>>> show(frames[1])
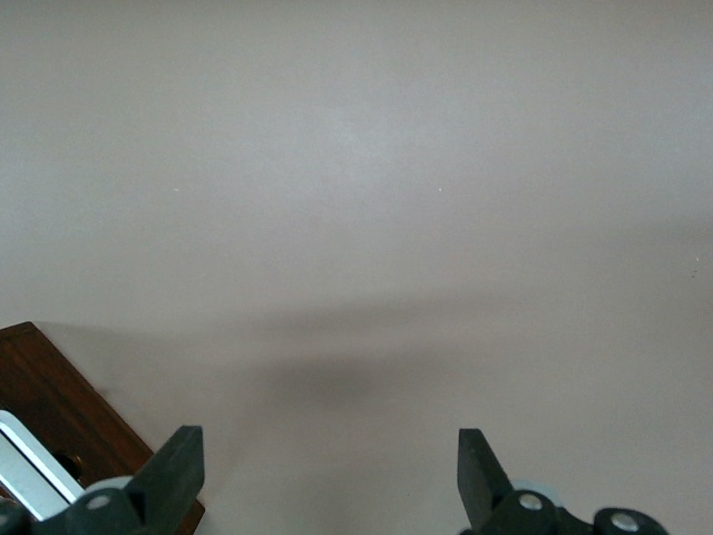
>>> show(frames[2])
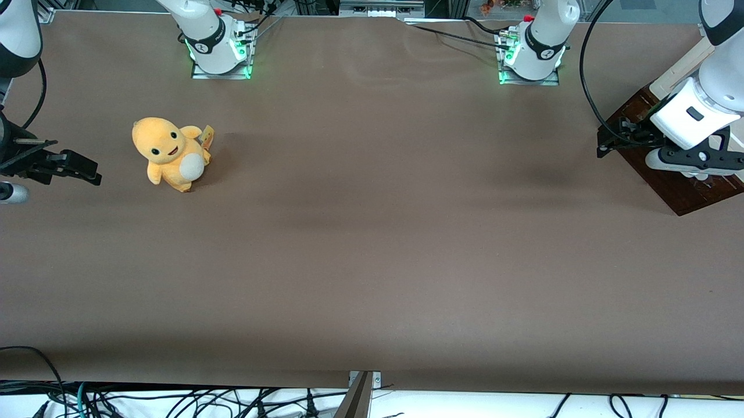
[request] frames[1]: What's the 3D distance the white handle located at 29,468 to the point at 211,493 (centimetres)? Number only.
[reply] 25.6
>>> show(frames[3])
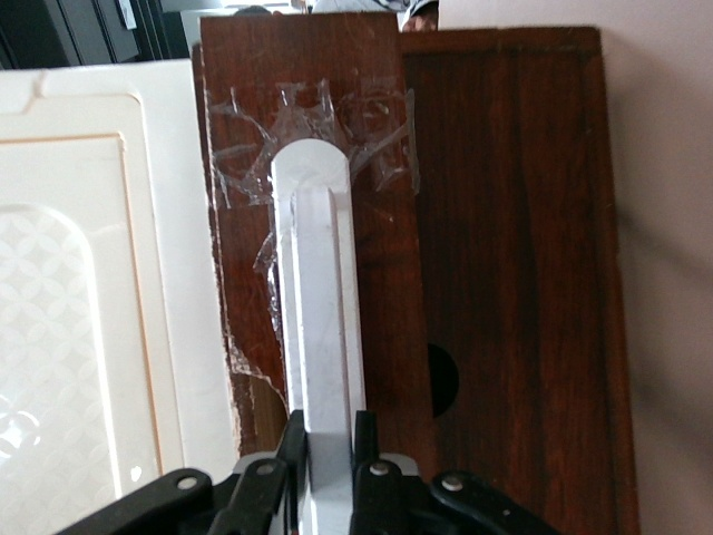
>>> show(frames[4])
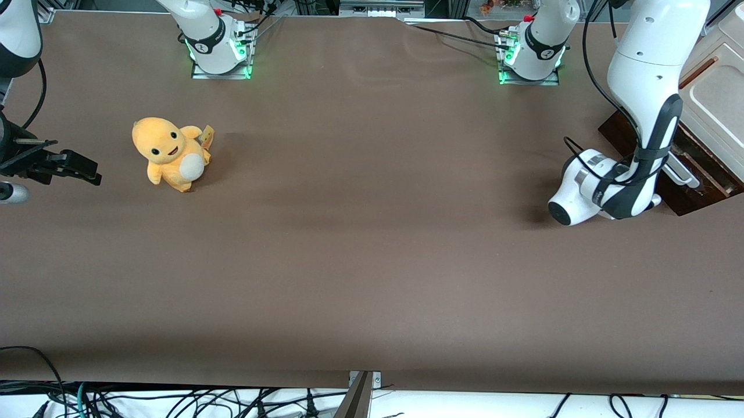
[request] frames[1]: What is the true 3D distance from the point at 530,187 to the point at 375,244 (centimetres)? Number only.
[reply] 20.9
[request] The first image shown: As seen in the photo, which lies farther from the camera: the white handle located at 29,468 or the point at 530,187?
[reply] point at 530,187
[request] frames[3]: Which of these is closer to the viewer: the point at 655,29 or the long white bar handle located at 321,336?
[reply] long white bar handle located at 321,336
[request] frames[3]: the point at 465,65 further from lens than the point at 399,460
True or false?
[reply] True.
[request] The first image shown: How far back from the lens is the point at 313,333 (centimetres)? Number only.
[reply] 57.8
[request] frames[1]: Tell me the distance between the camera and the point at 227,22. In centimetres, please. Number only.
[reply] 51.2
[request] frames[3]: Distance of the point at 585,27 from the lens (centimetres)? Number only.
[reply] 22.3
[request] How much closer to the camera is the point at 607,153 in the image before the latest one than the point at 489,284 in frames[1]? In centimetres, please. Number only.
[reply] 34.1
